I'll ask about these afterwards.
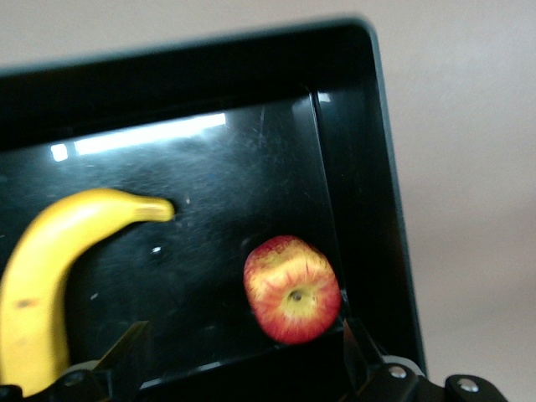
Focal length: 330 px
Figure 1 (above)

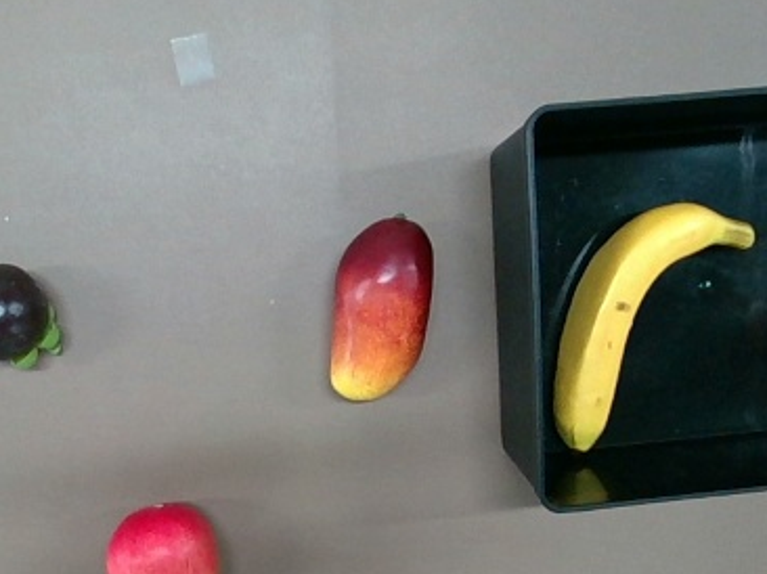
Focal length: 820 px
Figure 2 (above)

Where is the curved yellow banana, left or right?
right
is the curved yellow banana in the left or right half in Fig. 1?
left
